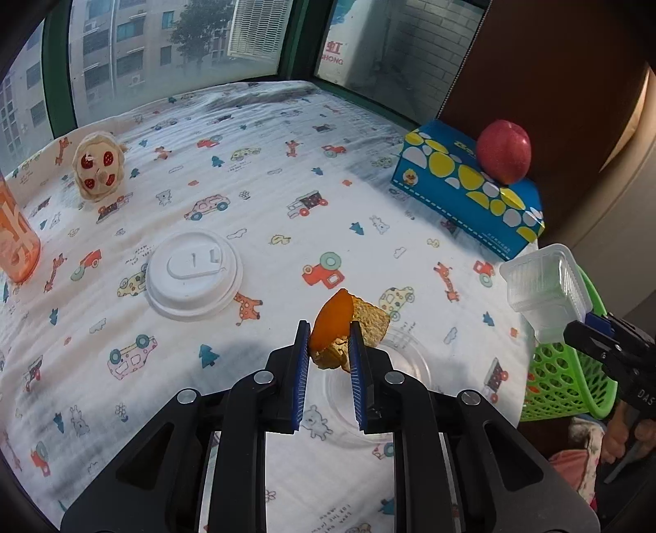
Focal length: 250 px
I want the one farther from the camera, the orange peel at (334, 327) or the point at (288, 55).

the point at (288, 55)

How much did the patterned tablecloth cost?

The photo doesn't show what the tablecloth cost, so I can't tell.

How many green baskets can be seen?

One green basket

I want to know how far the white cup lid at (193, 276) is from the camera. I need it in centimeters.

18.7 centimetres

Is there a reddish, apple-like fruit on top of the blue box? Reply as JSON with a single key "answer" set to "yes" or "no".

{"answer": "yes"}

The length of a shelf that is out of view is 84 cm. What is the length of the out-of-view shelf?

84 cm

